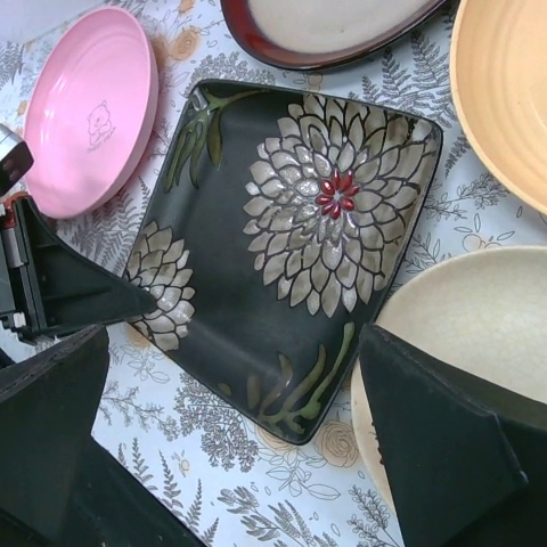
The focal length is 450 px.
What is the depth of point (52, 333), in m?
0.306
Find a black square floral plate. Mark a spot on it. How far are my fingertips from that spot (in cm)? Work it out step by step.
Where the fingertips would meet: at (233, 336), depth ≈ 14.9 cm
Black square floral plate: at (288, 198), depth ≈ 28.8 cm
Forward = object depth - fingertip depth = 28.8 - 14.9 = 13.9 cm
Right of the fingertips ≈ 3.4 cm
Down from the fingertips ≈ -7.0 cm
Distance = √(forward² + right² + down²) = √(13.9² + 3.4² + (-7.0)²) = 15.9 cm
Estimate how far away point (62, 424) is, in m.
0.110
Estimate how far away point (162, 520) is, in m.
0.335
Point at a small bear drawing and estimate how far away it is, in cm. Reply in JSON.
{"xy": [98, 119], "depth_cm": 43.2}
